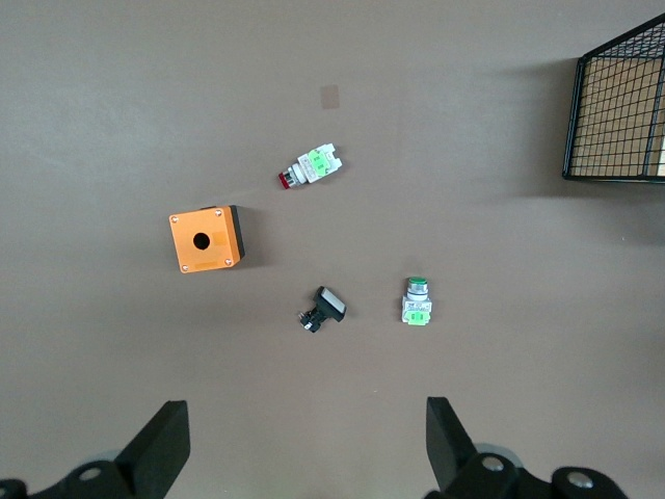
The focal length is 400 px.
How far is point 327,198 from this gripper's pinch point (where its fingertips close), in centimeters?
42.4

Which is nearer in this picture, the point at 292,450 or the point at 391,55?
the point at 391,55

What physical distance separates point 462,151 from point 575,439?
1.600 feet

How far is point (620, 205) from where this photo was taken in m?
0.56

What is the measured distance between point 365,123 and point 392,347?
328 mm

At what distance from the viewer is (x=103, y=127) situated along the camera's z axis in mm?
550

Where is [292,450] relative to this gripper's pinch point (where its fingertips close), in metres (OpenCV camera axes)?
(-0.059, 0.255, 0.482)

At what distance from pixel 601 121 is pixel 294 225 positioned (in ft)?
1.42

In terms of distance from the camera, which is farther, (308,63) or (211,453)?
(211,453)

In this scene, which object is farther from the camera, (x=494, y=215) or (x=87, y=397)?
(x=87, y=397)

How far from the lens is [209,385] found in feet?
2.05

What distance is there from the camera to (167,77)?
536mm

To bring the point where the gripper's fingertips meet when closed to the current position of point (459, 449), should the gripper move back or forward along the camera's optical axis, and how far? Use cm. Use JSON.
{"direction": "back", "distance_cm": 5.0}

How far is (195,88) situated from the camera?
538 millimetres

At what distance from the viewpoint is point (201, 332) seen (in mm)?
608

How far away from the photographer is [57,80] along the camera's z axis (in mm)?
539

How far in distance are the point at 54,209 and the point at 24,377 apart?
27.8cm

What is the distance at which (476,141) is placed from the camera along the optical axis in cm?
54.6

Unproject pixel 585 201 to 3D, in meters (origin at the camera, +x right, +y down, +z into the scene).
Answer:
(0.349, -0.074, 0.559)

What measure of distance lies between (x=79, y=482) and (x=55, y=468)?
0.75 m

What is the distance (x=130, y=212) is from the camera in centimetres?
57.3

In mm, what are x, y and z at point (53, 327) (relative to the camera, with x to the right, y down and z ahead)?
(-432, 113, 610)

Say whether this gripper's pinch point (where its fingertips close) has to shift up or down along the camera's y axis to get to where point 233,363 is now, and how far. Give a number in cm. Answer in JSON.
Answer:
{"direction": "down", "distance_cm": 10.6}

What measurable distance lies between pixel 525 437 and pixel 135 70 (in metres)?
0.79

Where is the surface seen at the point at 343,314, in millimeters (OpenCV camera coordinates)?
(11, 85, 570)
